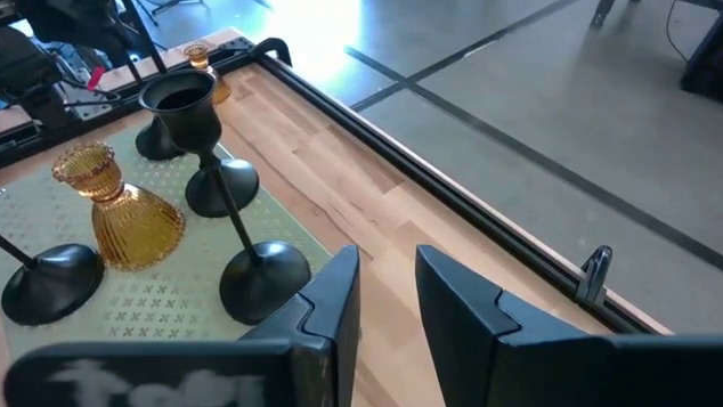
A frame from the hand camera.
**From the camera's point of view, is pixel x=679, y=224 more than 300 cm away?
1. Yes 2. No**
2. No

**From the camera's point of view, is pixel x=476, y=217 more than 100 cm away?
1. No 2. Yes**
1. No

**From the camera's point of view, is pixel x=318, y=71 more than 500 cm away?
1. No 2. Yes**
1. No

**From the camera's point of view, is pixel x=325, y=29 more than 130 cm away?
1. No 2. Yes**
2. Yes

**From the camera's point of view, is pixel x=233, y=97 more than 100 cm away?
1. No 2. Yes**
1. No

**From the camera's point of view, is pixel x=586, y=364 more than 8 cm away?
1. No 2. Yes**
1. No

